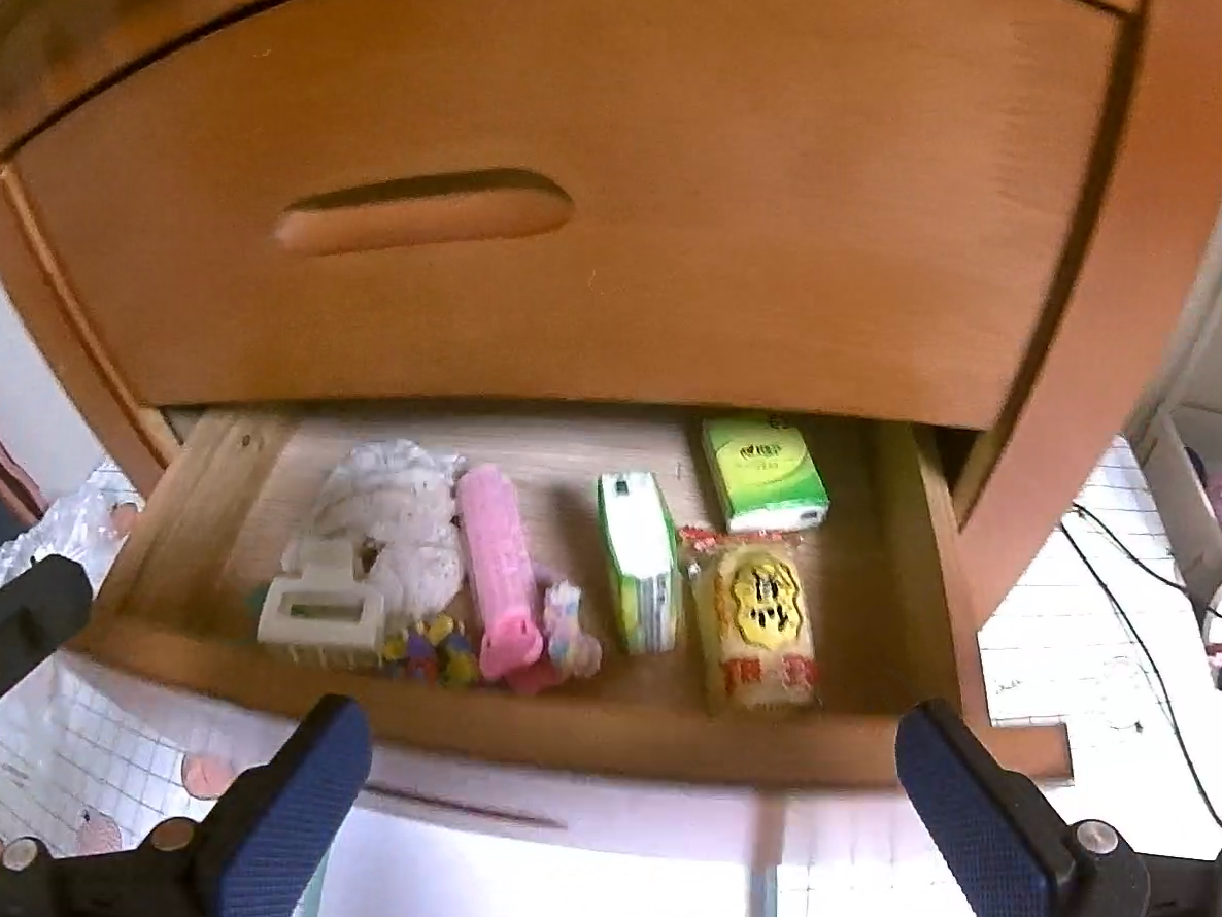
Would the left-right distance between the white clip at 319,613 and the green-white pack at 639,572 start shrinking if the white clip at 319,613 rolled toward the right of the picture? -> yes
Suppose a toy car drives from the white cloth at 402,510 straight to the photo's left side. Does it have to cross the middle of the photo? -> no
